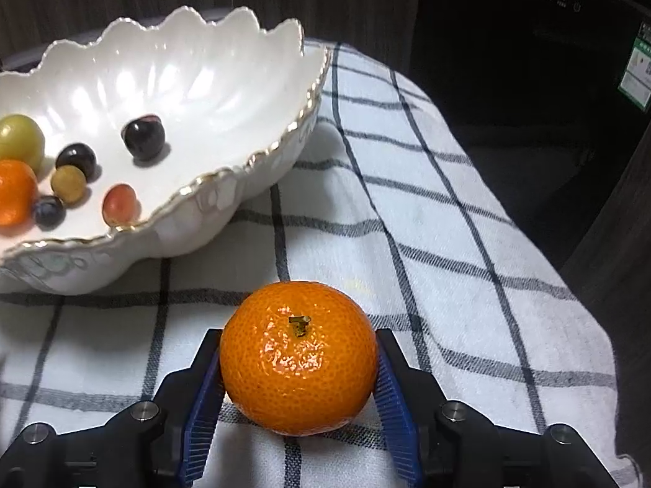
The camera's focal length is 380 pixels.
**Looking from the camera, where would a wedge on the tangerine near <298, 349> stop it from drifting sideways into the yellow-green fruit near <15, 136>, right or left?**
left

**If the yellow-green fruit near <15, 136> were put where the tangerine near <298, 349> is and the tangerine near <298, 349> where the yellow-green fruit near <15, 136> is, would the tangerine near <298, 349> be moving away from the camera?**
yes

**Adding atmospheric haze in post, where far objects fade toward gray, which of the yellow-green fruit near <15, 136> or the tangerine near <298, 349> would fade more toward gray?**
the yellow-green fruit

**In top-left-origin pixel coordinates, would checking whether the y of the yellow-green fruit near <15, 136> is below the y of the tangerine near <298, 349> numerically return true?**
yes

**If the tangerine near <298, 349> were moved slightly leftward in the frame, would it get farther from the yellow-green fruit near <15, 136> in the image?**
no

